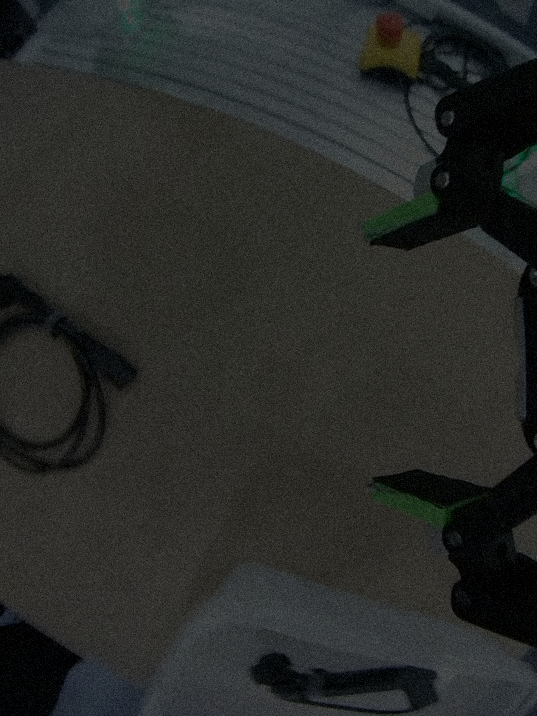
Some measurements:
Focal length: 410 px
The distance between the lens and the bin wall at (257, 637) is 33 centimetres.
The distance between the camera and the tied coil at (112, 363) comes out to 33 centimetres.
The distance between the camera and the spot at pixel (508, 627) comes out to 7 centimetres.
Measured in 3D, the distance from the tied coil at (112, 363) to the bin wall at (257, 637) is 29 centimetres.
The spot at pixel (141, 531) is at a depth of 34 centimetres.
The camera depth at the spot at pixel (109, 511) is 34 centimetres.
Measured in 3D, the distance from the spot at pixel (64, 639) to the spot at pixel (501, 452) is 52 centimetres.
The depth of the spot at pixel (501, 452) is 34 centimetres.
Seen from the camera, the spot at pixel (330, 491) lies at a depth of 34 centimetres.
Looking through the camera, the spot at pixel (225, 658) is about 33 centimetres away.
